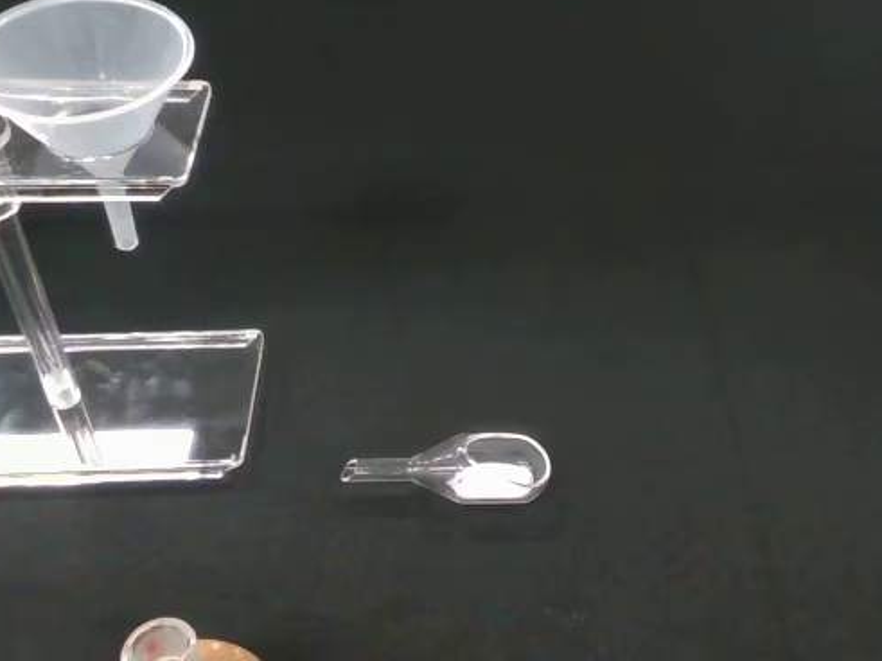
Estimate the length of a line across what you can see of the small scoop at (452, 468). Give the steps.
Actual size ≈ 10.7 cm
Edges: (343, 468), (550, 468)
Apparent size = 550 − 343 = 207 px
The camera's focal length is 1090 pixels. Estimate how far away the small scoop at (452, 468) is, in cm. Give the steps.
Distance from the camera = focal length × actual size / apparent size = 1090 × 10.7 / 207 = 56.3 cm
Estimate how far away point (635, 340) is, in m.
0.65
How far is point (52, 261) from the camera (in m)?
0.68
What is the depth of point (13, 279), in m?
0.52
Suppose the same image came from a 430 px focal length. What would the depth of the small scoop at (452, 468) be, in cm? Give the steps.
Distance from the camera = focal length × actual size / apparent size = 430 × 10.7 / 207 = 22.2 cm
